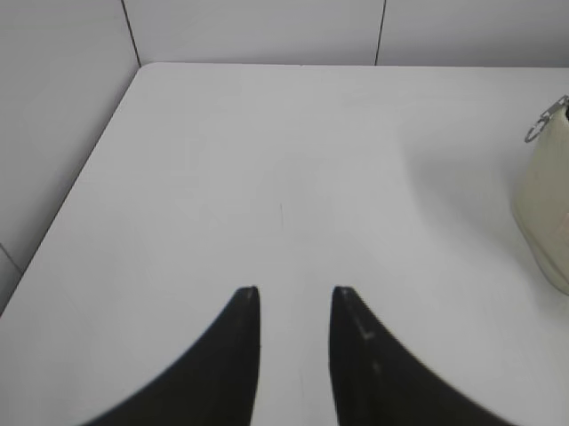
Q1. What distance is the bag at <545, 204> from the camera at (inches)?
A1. About 15.8 in from the camera.

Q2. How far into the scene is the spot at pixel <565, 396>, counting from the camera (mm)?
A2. It's 340 mm away.

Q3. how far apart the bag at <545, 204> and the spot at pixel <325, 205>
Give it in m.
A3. Close to 0.209 m.

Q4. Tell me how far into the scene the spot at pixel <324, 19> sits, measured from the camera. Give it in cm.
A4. Roughly 68.8 cm.

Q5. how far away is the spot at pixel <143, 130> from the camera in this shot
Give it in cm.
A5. The spot at pixel <143, 130> sits about 58.8 cm away.

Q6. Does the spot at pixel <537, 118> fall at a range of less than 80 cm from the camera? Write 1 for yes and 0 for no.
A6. 1

